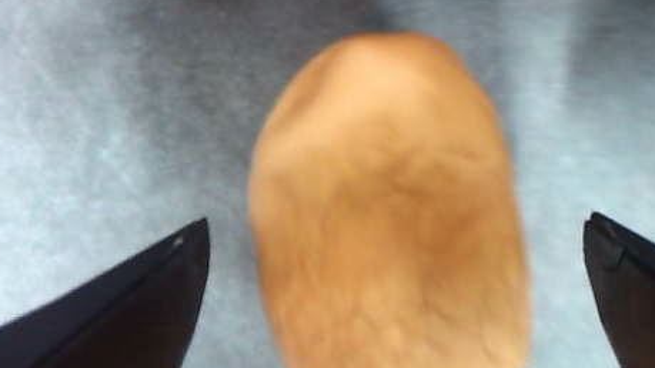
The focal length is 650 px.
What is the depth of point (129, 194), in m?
0.18
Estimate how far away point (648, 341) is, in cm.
10.6
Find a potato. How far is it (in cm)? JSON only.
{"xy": [388, 241], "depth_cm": 11.9}
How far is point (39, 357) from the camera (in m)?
0.08
